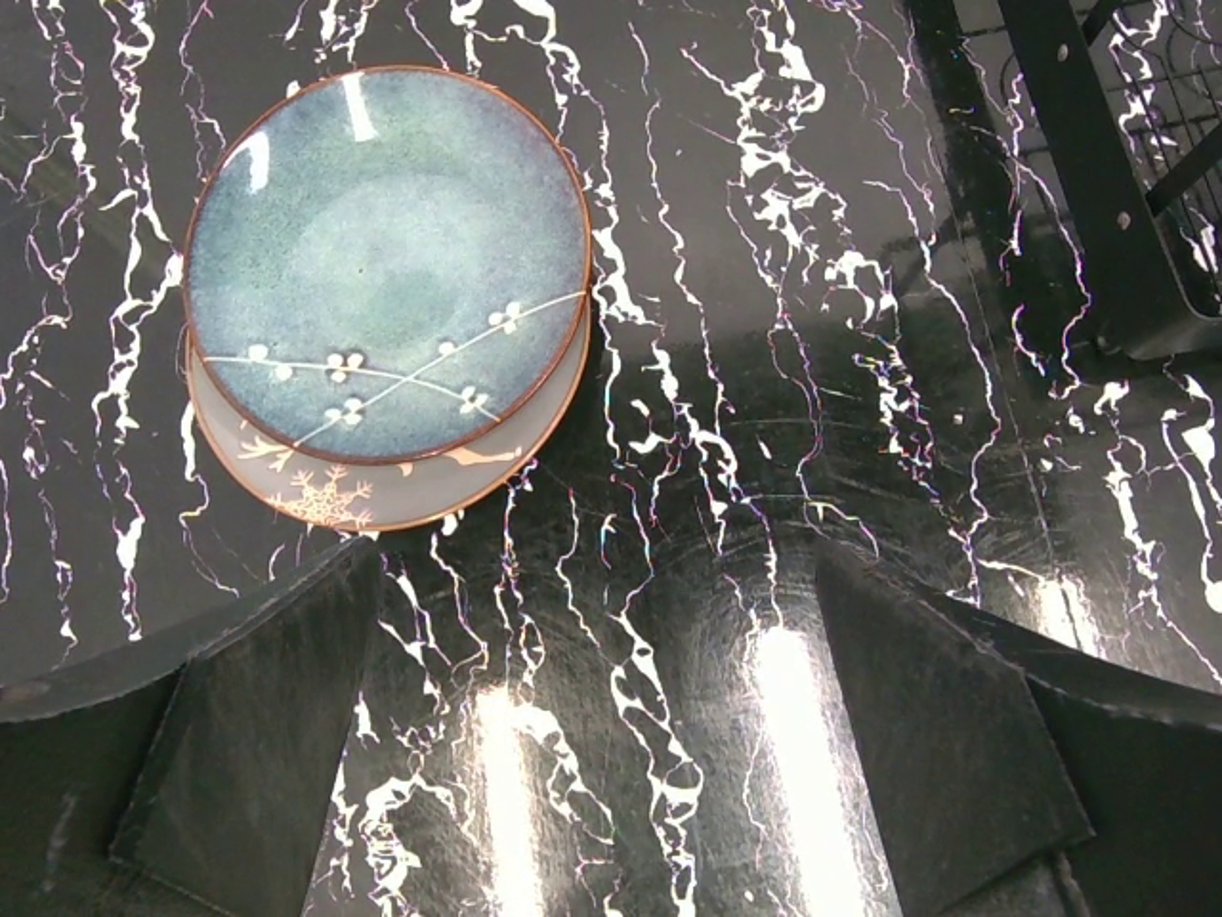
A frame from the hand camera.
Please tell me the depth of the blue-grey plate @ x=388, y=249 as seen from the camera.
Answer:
39.6 cm
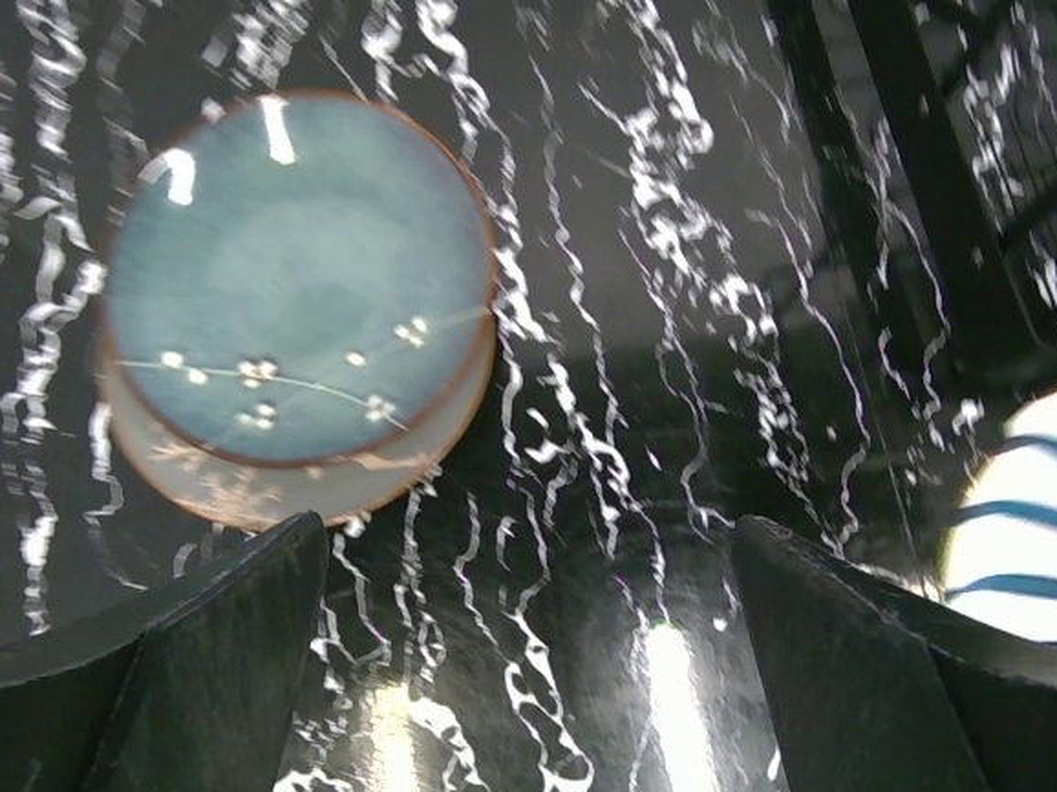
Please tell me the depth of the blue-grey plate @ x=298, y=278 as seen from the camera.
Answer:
39.9 cm
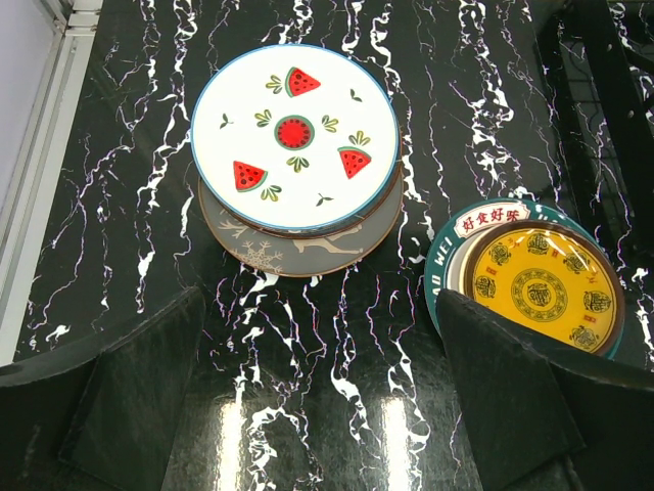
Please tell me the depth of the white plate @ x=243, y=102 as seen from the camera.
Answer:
41.0 cm
